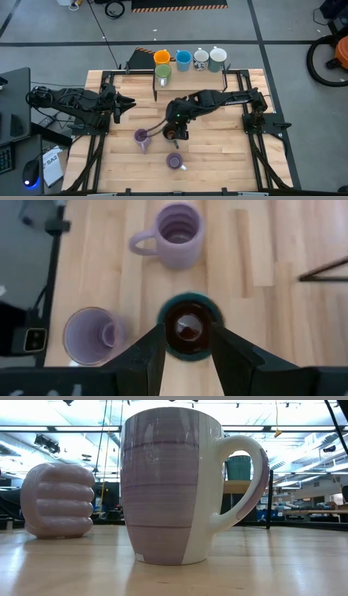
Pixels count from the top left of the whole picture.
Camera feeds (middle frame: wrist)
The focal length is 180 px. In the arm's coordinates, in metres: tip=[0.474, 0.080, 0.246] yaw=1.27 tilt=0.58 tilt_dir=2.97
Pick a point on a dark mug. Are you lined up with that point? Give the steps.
Dark mug: pixel (188, 326)
Spot straight below the gripper: (187, 335)
Gap right in the image ≈ 0.001 m
Gap up in the image ≈ 0.016 m
Image right, in the arm's axes = (cos(yaw), sin(yaw)) = (cos(1.27), sin(1.27)) = (0.296, 0.955)
Image up, in the arm's axes = (-sin(yaw), cos(yaw)) = (-0.955, 0.296)
Move = gap right · image right + gap up · image up = 0.001 · (0.296, 0.955) + 0.016 · (-0.955, 0.296) = (-0.015, 0.006) m
New position = tip + move = (0.474, 0.080) + (-0.015, 0.006) = (0.459, 0.086) m
Length of the move = √((-0.015)² + 0.006²) = 0.016 m
Lined up (within 0.02 m)? 0.016 < 0.02, so yes
